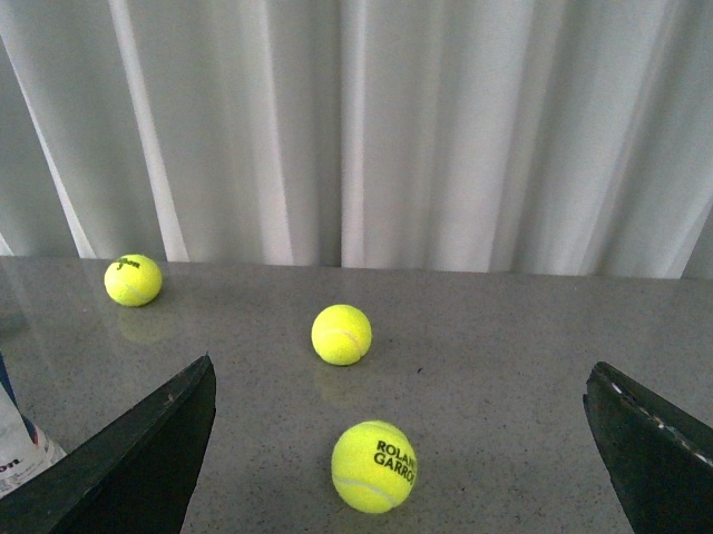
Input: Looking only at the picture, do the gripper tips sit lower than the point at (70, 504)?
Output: no
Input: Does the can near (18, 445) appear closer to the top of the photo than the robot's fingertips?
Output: no
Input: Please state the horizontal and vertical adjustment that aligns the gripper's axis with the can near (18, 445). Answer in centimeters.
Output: left by 23.8 and down by 18.1
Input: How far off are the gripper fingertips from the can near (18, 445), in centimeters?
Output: 32.3
